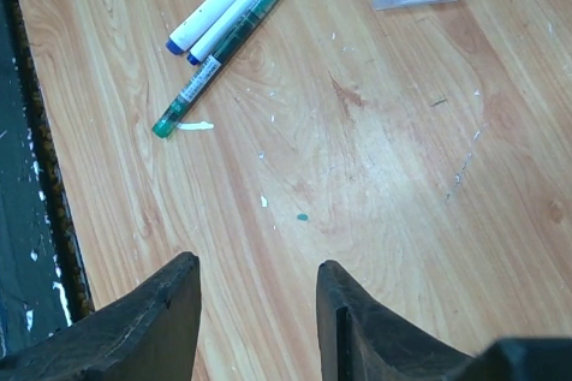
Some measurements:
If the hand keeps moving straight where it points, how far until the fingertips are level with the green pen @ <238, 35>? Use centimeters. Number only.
18.5
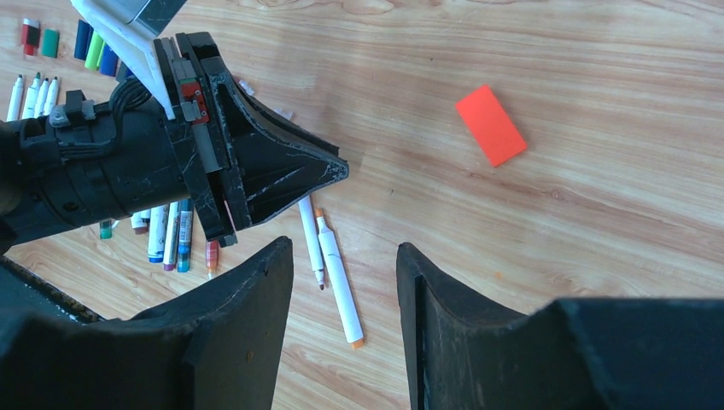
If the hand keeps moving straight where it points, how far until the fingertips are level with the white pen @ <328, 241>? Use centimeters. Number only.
8.0
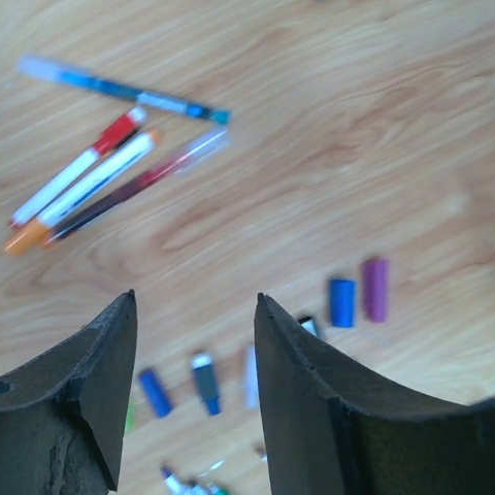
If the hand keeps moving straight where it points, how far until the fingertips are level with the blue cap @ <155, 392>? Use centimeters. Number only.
2.9
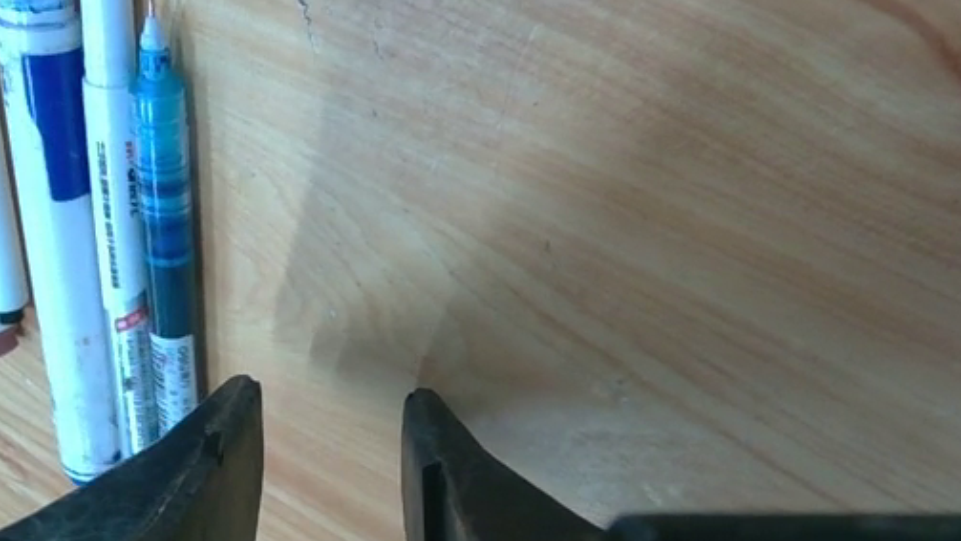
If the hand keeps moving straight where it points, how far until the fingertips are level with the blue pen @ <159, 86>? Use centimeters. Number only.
3.3
